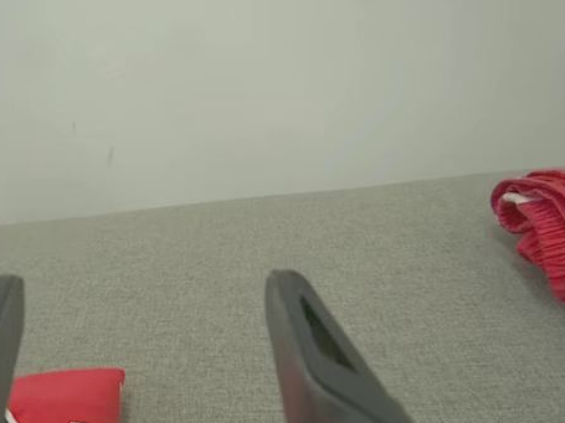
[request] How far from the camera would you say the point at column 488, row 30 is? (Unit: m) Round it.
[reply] I'd say 0.64 m.
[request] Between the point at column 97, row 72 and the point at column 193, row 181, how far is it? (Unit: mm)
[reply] Straight line: 151 mm.
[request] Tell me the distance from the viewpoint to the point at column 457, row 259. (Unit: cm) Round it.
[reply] That's 38 cm.
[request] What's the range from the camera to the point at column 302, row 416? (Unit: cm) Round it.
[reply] Around 9 cm.
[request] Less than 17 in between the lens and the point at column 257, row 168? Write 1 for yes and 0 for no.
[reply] 0
